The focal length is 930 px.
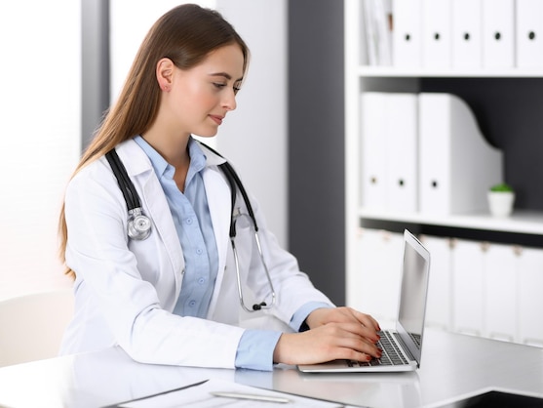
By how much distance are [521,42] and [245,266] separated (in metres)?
1.16

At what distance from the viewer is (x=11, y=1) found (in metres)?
3.01

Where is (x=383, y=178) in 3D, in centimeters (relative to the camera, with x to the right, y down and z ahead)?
(36, -8, 301)

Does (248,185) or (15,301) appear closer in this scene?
(15,301)

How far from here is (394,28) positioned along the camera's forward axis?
2944 millimetres

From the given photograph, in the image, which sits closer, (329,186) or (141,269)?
(141,269)

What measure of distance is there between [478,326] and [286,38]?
1.26 metres

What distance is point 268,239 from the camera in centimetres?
210

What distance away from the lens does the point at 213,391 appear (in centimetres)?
144

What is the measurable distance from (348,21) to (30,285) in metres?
1.38

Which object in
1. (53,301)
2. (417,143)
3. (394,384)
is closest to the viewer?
(394,384)

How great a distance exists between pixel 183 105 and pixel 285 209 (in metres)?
1.55

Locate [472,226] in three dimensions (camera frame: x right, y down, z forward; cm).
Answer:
(62, 7, 287)

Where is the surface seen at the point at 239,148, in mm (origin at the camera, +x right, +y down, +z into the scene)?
(-110, -189, 3193)

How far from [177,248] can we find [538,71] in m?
1.31

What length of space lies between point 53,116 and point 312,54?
0.94 meters

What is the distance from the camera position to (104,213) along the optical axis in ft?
5.75

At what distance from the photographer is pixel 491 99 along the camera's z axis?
10.1 ft

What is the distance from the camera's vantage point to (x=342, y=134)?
3316 mm

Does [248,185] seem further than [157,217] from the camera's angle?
Yes

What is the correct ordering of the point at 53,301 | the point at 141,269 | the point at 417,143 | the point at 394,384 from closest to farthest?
the point at 394,384, the point at 141,269, the point at 53,301, the point at 417,143

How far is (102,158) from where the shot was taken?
1874 millimetres

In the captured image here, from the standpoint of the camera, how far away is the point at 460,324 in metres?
2.86
